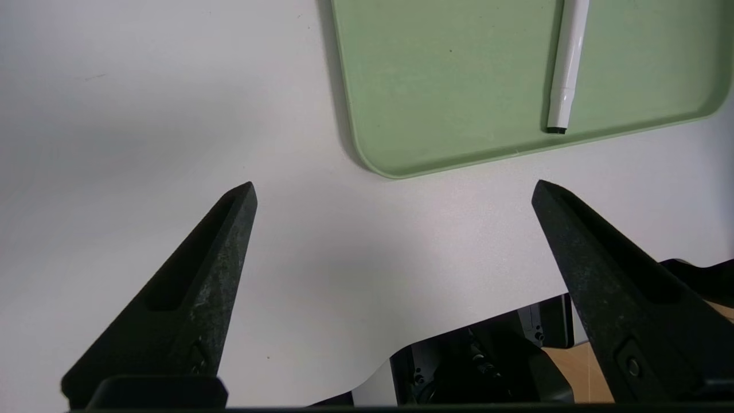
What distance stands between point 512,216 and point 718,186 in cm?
25.0

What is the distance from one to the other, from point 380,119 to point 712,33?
0.34 meters

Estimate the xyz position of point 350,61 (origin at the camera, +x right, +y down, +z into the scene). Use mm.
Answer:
(-9, -100, 260)

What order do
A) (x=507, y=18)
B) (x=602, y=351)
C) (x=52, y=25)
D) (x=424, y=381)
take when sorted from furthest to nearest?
(x=424, y=381), (x=507, y=18), (x=52, y=25), (x=602, y=351)

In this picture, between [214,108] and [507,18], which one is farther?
[507,18]

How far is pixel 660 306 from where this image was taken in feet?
0.24

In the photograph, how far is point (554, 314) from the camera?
0.49 m

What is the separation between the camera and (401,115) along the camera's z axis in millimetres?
276

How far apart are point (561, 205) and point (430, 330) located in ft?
0.77

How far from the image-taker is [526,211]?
32.1 cm

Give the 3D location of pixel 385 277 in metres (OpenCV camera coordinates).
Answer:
(0.018, 0.059, 0.295)

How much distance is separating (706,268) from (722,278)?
1.7 centimetres

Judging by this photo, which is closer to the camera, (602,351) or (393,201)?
(602,351)

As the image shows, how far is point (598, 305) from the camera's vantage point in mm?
89

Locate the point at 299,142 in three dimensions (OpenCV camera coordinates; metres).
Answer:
(-0.045, -0.043, 0.260)

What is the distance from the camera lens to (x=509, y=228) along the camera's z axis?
31.9 centimetres

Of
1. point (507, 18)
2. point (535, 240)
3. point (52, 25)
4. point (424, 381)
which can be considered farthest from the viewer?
point (424, 381)

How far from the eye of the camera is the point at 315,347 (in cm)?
28.8

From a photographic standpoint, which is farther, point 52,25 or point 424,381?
point 424,381

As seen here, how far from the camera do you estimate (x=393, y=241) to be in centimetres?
29.2

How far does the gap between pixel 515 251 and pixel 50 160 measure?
34.6 cm

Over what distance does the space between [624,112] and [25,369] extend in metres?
0.50

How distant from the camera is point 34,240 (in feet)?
0.74
